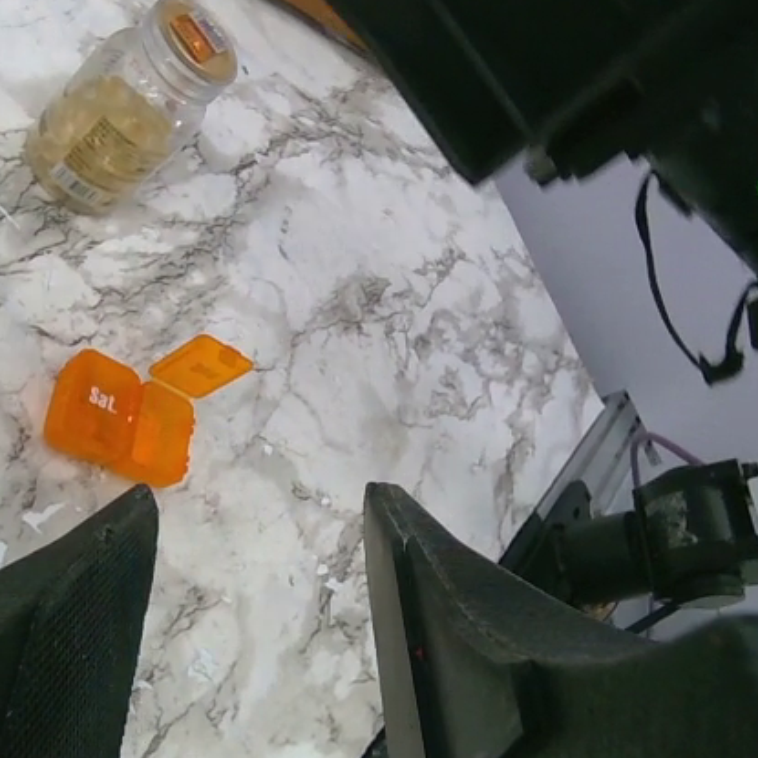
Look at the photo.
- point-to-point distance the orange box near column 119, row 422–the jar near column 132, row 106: 123 mm
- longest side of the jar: 101 mm
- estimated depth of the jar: 278 mm
